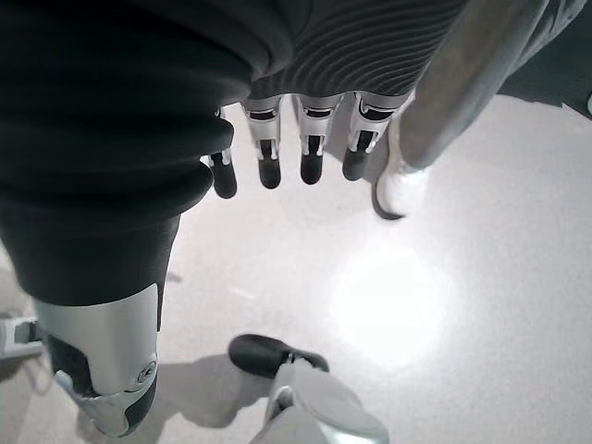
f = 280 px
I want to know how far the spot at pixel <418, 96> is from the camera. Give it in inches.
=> 20.5
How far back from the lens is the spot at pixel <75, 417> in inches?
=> 21.6
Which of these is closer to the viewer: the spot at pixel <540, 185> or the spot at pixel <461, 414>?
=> spot at pixel <461, 414>
